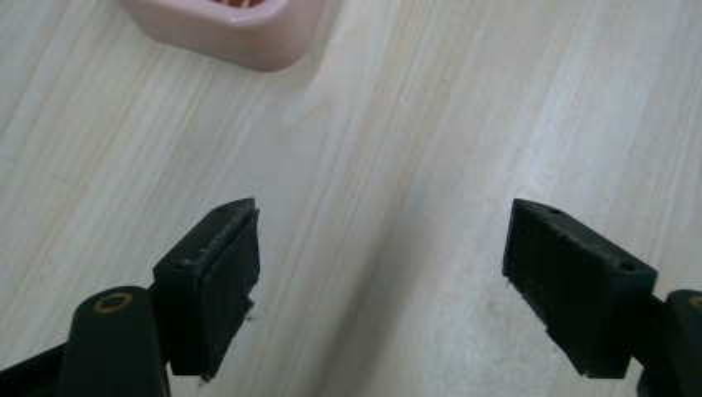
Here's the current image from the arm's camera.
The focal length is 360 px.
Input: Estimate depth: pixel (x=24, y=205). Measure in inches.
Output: 6.2 in
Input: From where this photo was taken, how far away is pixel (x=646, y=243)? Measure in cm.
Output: 15.0 cm
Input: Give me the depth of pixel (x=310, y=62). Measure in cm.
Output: 16.3 cm
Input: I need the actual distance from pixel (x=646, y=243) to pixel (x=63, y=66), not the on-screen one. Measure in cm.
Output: 27.0 cm
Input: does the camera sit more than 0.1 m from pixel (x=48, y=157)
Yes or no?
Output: Yes
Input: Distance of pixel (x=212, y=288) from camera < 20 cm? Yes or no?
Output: Yes
